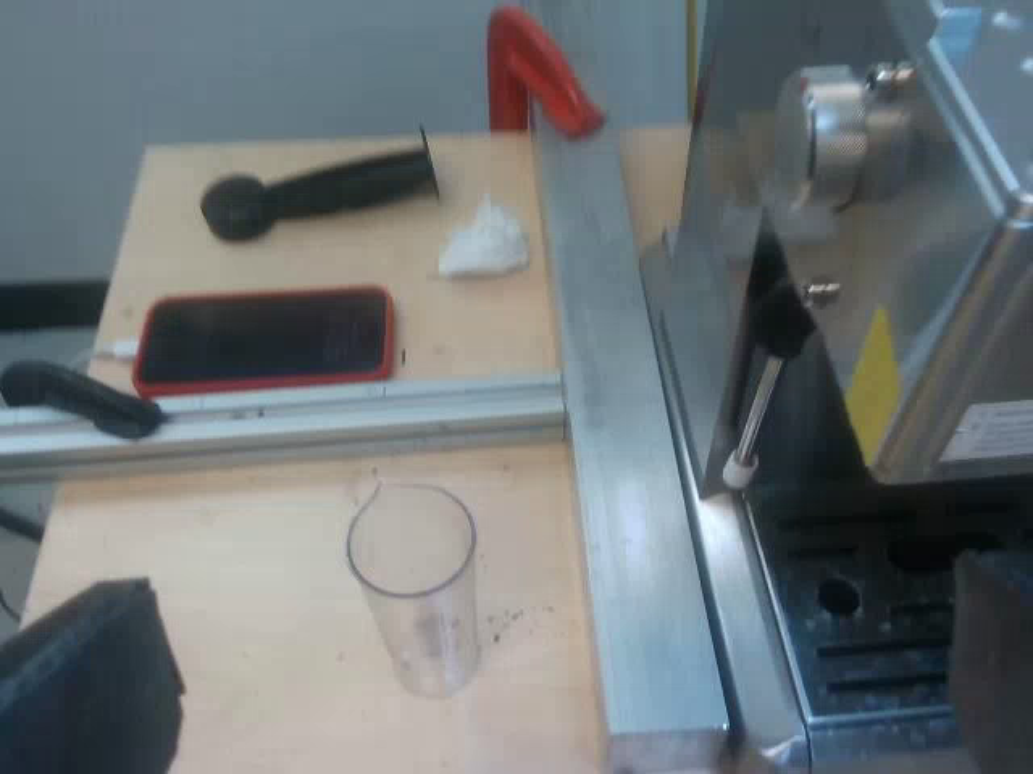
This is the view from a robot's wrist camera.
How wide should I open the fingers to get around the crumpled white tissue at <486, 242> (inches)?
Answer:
2.0
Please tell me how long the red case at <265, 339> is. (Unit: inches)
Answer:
6.0
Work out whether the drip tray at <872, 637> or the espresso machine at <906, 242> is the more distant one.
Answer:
drip tray
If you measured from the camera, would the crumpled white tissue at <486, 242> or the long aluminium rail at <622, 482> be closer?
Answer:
long aluminium rail
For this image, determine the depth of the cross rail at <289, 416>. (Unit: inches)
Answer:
21.0
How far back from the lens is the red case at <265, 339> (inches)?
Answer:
22.9
